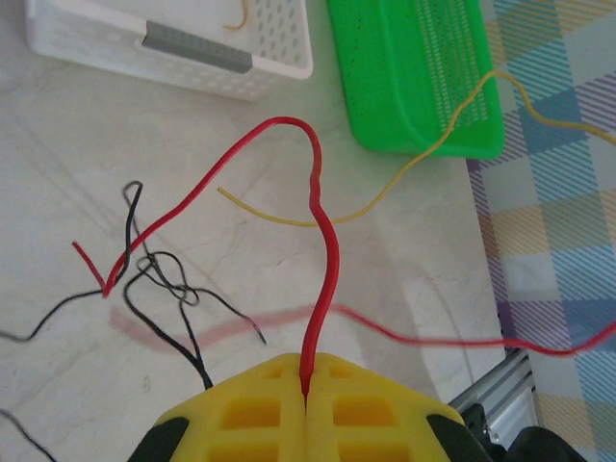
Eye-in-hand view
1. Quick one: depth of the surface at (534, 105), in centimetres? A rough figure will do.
66
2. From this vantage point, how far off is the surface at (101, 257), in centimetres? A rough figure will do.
28
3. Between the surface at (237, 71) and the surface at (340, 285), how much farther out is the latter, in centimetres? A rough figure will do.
13
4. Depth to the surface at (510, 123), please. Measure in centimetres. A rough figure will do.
69
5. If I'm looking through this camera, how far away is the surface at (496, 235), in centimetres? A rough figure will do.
73
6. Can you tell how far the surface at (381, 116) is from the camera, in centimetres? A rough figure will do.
42
